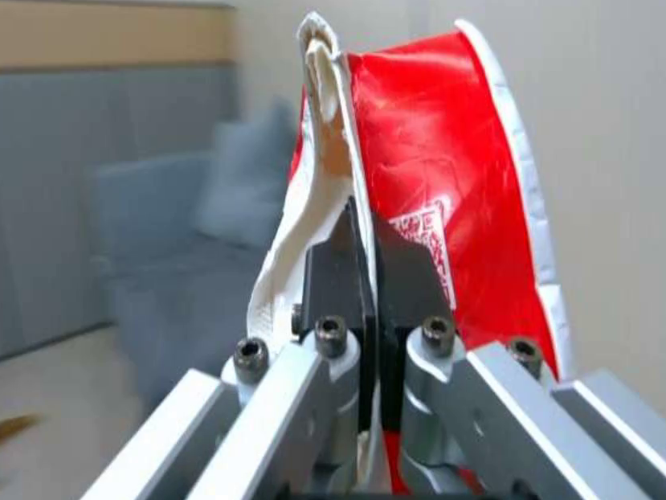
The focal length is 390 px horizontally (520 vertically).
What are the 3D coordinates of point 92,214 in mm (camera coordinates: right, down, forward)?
(-946, -106, 1554)

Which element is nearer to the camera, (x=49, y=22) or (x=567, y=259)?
(x=567, y=259)

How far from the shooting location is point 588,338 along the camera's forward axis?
83.3 cm

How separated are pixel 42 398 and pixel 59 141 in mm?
680

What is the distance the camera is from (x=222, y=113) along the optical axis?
1.916m

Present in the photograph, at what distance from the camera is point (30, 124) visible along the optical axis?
137.6 centimetres

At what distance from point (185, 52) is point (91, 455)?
4.286 ft

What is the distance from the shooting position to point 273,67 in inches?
69.47

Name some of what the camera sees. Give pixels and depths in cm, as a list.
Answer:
- flattened carton (436, 189): 13.5 cm

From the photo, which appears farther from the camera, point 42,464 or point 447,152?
point 42,464

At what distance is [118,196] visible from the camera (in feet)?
4.929

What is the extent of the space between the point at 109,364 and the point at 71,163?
582 mm

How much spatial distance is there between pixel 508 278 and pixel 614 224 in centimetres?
79.4

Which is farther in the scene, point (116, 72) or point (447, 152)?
point (116, 72)

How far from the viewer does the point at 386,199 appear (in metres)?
0.139

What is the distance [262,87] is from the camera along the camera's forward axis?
1.884 metres

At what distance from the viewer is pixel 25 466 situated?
1.036m

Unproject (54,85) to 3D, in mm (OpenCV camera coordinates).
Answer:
(-1000, -443, 1407)
